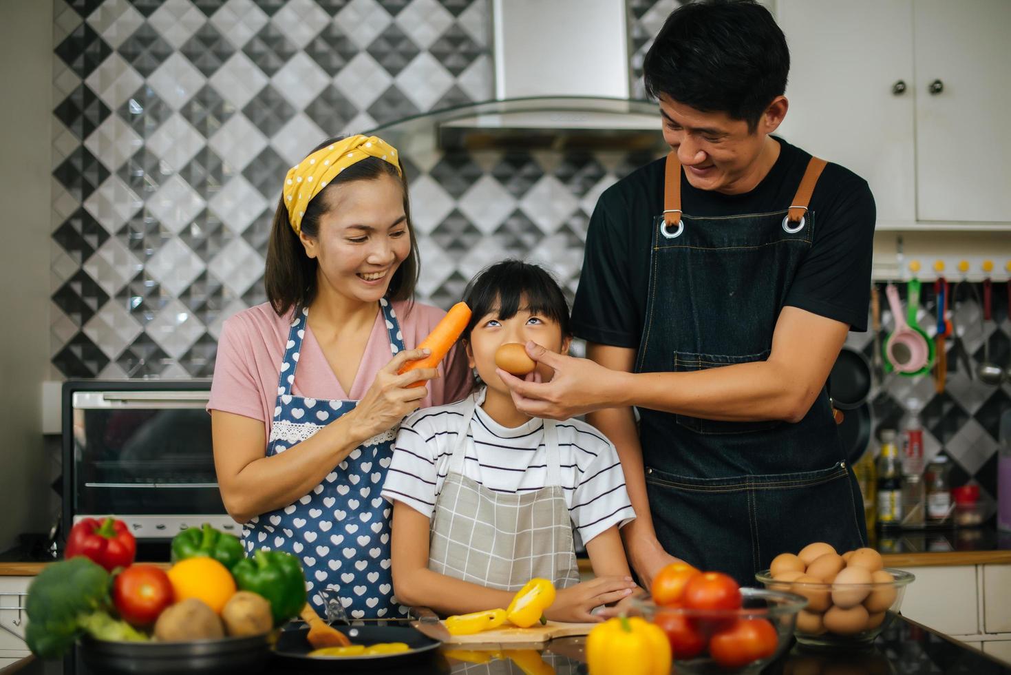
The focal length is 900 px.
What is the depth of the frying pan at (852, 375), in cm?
288.5
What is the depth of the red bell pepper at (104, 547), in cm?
93.6
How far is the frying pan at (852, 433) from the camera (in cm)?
287.3
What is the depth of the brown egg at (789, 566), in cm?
107.6
